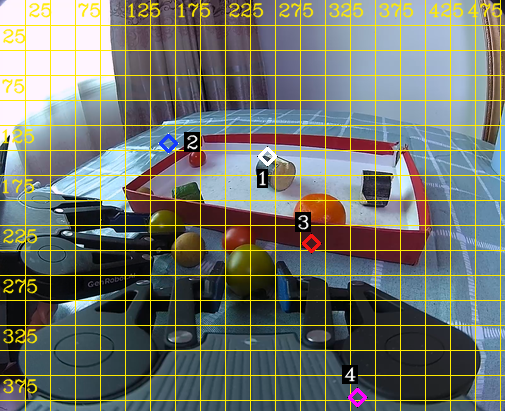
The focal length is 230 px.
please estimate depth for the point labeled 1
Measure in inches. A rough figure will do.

Around 11 inches

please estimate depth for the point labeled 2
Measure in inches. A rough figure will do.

Around 20 inches

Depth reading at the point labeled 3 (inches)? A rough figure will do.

Around 7 inches

